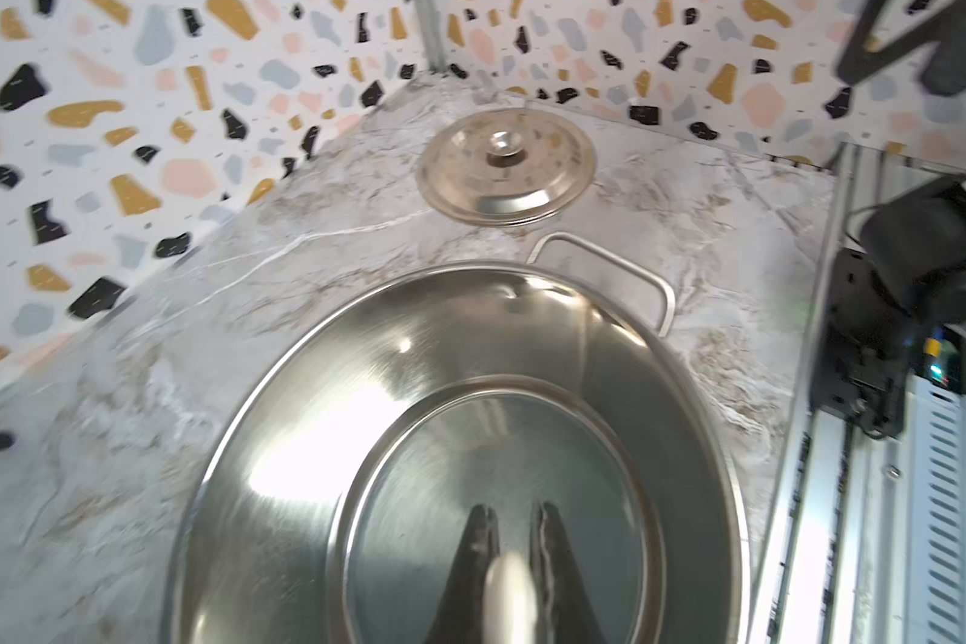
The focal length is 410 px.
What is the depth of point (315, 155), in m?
0.648
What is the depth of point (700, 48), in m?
0.589
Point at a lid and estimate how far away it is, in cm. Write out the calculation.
Position in the image: (509, 164)
Endpoints: (419, 166), (594, 166)
Size in pixels = 594 − 419 = 175 px
Physical size ≈ 25.3 cm
Depth = focal length × physical size / size in pixels = 410 × 25.3 / 175 = 59.3 cm
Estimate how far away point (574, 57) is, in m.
0.685
